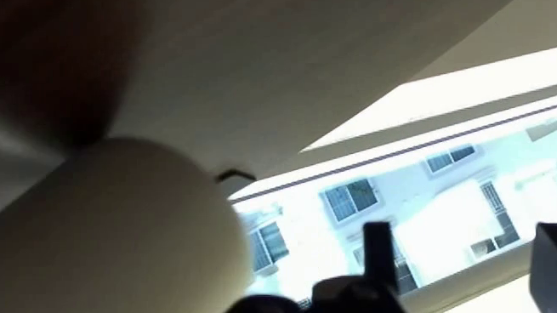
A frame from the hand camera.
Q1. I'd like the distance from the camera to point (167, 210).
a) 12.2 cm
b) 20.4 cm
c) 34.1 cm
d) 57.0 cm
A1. b

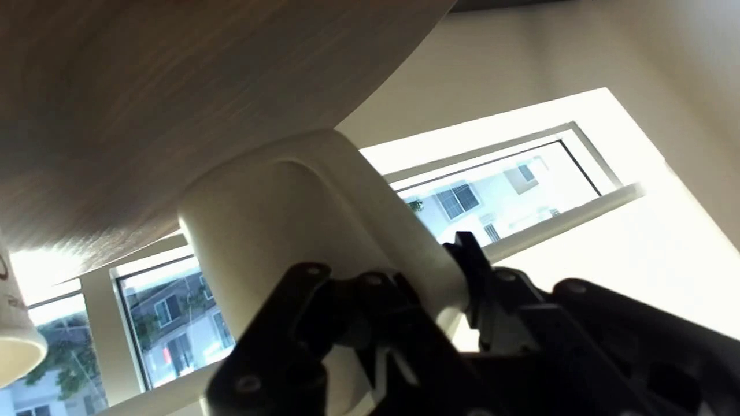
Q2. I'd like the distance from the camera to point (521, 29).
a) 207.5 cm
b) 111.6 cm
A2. b

